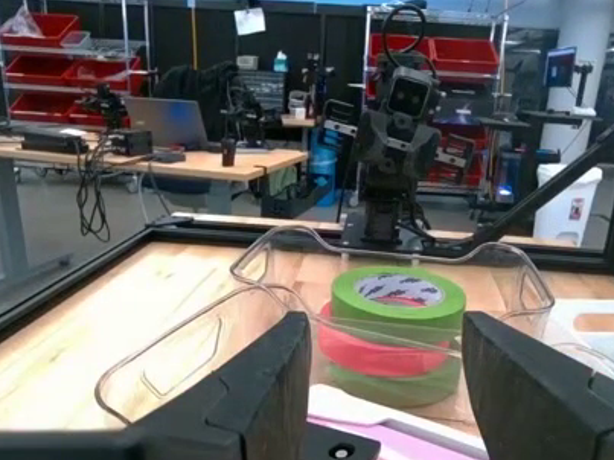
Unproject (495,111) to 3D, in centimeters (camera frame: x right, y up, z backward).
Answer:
(171.2, 106.6, -437.9)

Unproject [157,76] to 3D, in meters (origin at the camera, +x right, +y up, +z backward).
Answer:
(-1.458, 1.502, -5.044)

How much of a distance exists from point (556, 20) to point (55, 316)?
5.003 metres

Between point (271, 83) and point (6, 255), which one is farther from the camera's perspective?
point (271, 83)

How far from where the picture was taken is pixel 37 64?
492.5cm

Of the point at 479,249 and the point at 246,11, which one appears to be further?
the point at 246,11

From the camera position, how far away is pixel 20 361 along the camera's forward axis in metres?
0.460

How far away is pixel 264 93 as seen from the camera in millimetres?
4956

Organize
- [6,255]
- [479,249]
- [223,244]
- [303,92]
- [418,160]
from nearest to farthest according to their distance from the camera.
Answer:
[418,160], [479,249], [223,244], [6,255], [303,92]

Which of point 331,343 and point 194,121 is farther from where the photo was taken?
point 194,121

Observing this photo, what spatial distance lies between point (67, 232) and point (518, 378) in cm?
375.7

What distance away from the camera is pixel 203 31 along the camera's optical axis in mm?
5053

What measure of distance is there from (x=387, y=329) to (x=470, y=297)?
0.275 metres

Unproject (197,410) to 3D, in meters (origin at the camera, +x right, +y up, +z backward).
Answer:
(-0.014, -0.024, -0.064)

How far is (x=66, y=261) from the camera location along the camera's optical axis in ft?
9.825

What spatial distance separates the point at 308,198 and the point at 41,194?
3171 millimetres

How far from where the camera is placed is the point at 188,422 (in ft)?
0.201

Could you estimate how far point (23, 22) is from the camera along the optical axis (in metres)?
4.791

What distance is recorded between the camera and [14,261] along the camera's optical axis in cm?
272.5

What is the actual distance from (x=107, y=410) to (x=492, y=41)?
4881mm

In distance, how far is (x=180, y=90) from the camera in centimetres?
311.2

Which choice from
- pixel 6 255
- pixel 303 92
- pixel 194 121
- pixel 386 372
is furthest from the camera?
pixel 303 92

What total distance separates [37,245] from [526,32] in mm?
4347
